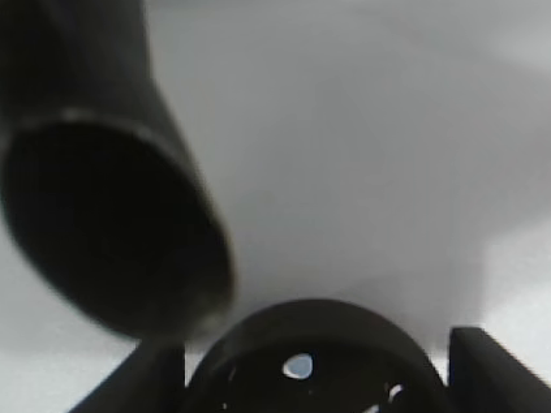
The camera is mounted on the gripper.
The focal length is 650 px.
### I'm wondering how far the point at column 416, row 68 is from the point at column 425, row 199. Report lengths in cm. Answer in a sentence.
I get 2.8 centimeters.

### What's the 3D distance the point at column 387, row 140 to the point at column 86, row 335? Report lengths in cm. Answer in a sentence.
It comes to 7.8 centimeters.

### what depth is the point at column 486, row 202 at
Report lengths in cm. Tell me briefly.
14.1 centimeters from the camera.

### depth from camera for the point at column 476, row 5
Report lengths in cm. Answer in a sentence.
It's roughly 13.2 centimeters from the lens.

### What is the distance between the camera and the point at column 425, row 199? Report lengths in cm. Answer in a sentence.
The point at column 425, row 199 sits about 14.1 centimeters away.

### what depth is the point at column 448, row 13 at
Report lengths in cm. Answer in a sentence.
I'd say 13.2 centimeters.

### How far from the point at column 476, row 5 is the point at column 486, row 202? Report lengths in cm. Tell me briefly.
About 4.1 centimeters, straight-line.

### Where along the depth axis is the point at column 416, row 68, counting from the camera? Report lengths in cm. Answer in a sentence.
I'd estimate 13.4 centimeters.

